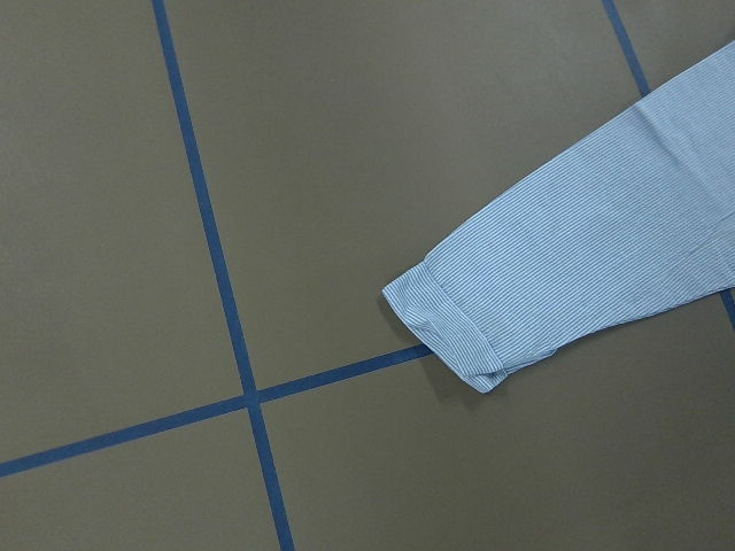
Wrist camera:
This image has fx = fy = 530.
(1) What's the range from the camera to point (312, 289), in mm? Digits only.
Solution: 431
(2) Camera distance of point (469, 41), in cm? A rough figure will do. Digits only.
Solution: 48
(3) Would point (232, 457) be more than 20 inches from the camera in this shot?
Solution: nope
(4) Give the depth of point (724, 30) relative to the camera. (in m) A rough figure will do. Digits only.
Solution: 0.49
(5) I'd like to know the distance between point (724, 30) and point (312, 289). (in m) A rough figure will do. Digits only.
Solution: 0.45
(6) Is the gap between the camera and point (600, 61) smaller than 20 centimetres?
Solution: nope
